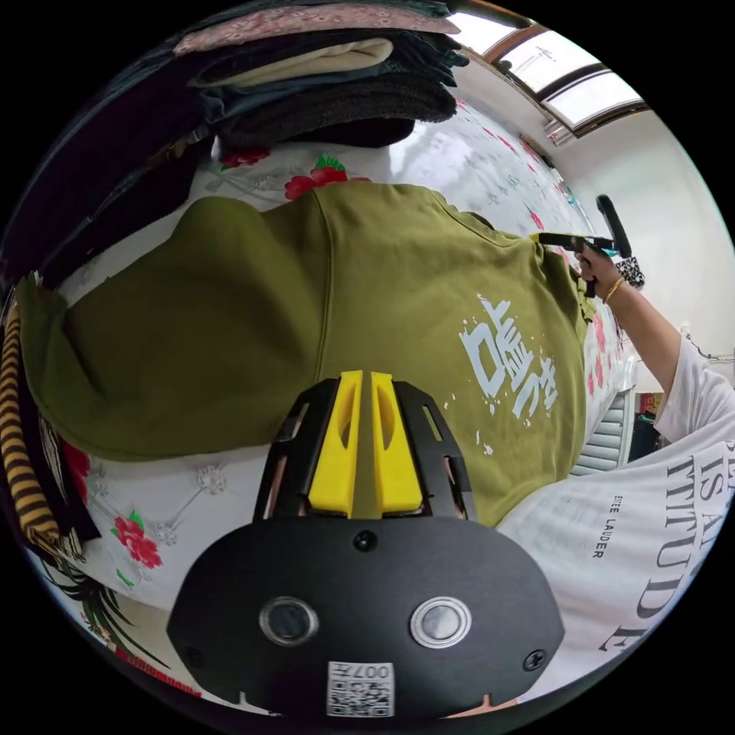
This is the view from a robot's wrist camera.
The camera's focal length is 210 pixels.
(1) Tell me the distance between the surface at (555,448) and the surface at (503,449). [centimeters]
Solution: about 18.8 centimeters
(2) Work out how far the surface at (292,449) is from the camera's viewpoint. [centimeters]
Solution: about 7.6 centimeters
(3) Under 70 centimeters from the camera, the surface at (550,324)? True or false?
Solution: true
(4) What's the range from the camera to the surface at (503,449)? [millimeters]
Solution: about 268 millimeters
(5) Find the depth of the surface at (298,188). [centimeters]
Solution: about 20.6 centimeters
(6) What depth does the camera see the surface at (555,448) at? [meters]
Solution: about 0.318 meters
